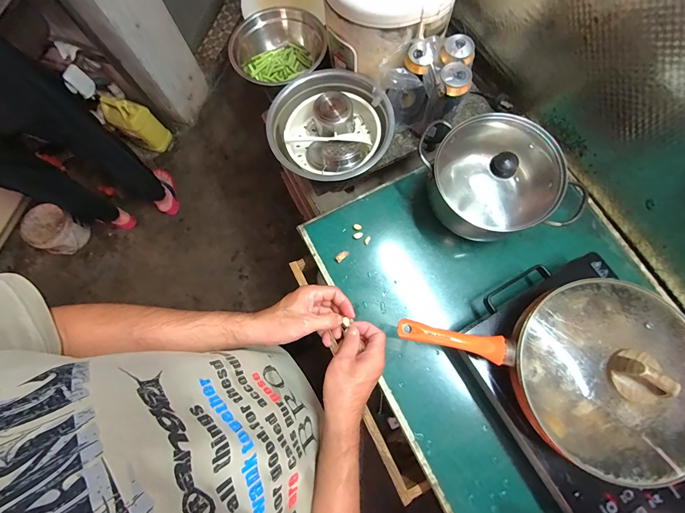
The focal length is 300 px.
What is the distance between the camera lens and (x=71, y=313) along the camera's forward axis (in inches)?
13.46

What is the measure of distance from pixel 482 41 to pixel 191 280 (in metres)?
1.499

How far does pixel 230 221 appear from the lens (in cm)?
160.4

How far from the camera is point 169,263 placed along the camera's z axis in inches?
61.78

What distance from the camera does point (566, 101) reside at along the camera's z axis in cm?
61.9

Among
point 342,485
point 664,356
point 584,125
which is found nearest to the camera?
point 342,485

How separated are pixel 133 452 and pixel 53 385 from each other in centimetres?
7.0

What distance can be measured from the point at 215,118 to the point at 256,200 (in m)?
0.607

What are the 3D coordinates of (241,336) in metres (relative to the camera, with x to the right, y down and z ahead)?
(-0.131, 0.104, 0.391)

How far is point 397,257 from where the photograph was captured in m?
0.622

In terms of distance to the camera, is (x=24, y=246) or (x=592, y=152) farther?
(x=24, y=246)

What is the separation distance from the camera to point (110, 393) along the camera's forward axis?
213 mm

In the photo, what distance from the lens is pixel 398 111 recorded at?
68.0cm

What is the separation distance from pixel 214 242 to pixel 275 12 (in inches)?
44.01

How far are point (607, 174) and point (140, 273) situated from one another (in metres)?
1.860

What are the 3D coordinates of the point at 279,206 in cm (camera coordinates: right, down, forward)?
(-32.7, -26.4, 157.3)

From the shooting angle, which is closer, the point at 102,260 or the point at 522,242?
the point at 522,242

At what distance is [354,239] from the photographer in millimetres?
630

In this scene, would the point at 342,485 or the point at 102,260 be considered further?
the point at 102,260

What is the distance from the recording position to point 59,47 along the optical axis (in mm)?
1292

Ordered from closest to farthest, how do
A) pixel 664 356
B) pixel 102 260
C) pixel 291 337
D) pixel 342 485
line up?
1. pixel 342 485
2. pixel 291 337
3. pixel 664 356
4. pixel 102 260

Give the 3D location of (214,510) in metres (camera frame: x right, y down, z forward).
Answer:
(-0.090, 0.179, 0.212)

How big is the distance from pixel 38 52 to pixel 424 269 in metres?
1.674
